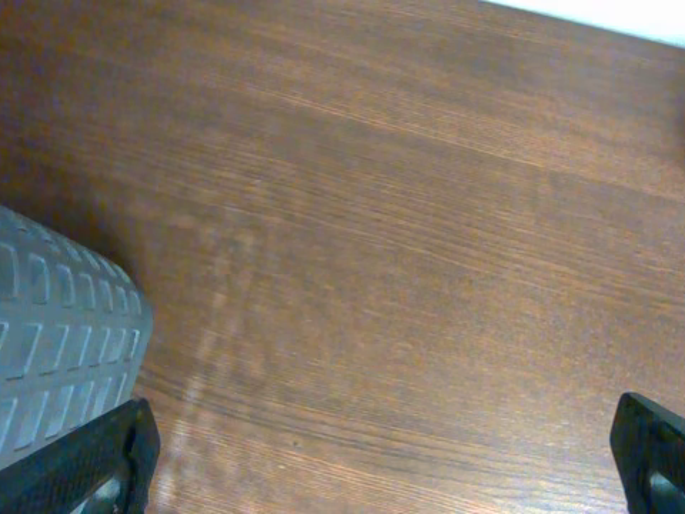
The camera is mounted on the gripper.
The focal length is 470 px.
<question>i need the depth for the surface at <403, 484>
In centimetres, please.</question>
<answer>35.6 cm.</answer>
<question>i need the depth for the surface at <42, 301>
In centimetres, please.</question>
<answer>23.9 cm.</answer>
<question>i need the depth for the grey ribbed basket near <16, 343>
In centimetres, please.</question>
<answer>22.5 cm.</answer>
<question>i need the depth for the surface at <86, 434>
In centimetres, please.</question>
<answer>8.3 cm.</answer>
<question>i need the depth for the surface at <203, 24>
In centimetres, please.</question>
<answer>45.4 cm.</answer>
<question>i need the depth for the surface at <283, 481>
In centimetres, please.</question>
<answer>36.6 cm.</answer>
